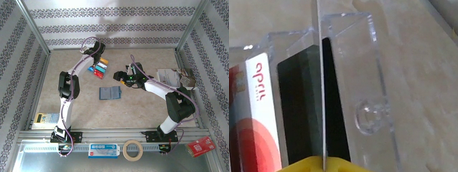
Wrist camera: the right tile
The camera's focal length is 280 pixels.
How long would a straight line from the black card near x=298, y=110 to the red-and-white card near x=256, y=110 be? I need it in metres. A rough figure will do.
0.02 m

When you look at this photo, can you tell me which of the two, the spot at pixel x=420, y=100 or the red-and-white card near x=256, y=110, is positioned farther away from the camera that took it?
The spot at pixel x=420, y=100

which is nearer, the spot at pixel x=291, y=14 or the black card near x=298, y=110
The black card near x=298, y=110

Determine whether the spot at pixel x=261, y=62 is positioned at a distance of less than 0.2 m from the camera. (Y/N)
Y

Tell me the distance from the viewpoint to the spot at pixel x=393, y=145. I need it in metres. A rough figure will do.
0.24 m

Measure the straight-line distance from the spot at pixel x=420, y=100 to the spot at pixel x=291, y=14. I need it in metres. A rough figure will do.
0.14 m

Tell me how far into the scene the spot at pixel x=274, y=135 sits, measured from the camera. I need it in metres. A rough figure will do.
0.14 m

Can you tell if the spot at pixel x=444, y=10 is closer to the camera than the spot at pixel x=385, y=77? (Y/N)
N

